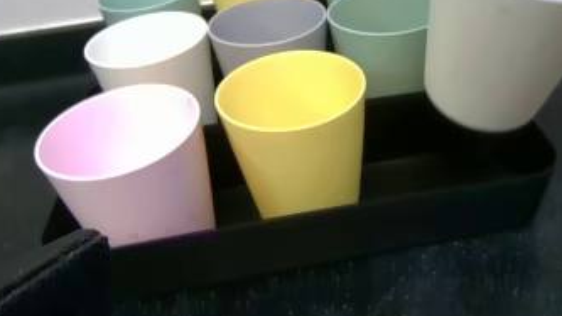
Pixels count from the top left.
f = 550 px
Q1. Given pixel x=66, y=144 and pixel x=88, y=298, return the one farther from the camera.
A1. Pixel x=66, y=144

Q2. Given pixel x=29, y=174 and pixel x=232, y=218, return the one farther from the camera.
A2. Pixel x=29, y=174

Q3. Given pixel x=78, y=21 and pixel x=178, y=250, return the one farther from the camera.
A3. Pixel x=78, y=21

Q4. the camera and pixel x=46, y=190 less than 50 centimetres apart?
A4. Yes

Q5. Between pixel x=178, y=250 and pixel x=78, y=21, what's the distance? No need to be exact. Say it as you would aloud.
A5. Thirty-three centimetres

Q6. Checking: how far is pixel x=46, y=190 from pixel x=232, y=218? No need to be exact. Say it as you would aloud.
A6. Fourteen centimetres

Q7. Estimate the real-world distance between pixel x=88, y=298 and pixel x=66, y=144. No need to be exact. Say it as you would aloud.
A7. Twenty centimetres

